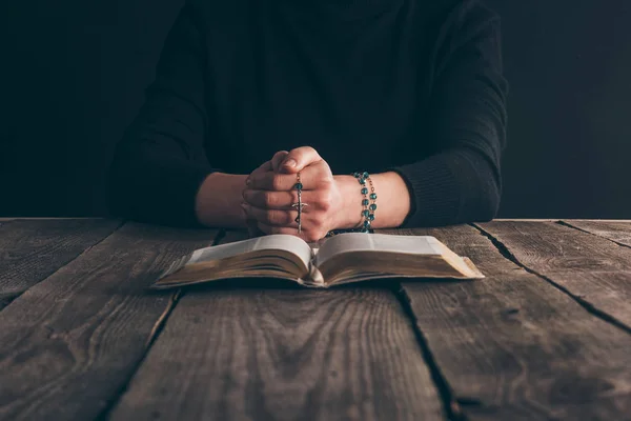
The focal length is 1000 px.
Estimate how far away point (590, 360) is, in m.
0.729
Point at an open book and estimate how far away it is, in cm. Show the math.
Location: (322, 261)
Endpoints: (151, 286), (470, 261)
Span in pixels = √((470 − 151)² + (286 − 261)²) = 320 px
True span ≈ 28.5 cm
Distance = focal length × true span / span in pixels = 1000 × 28.5 / 320 = 89.1 cm
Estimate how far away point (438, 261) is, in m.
0.897
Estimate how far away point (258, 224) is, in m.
1.120
